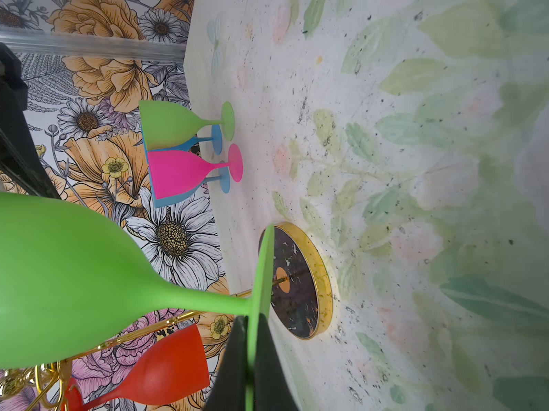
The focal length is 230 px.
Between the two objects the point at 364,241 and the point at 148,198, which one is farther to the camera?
the point at 148,198

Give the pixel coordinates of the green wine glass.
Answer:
(36, 277)

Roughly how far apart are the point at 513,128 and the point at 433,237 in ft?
0.254

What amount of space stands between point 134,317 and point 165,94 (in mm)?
793

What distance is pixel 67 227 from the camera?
91 mm

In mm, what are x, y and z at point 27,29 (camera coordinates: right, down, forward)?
(-653, -436, 530)

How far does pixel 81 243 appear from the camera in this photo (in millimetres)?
91

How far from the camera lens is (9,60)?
0.136 m

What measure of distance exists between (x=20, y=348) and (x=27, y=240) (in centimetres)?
4.0

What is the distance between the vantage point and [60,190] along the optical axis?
556 mm

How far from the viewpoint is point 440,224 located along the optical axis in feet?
0.594

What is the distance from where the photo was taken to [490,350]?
0.172 metres

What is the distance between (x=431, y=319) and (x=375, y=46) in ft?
0.685

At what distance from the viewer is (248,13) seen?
1.119 feet

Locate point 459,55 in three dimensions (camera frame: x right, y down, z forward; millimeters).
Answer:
(113, -87, 153)

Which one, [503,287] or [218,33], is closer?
[503,287]

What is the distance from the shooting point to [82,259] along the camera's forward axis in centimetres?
8.9
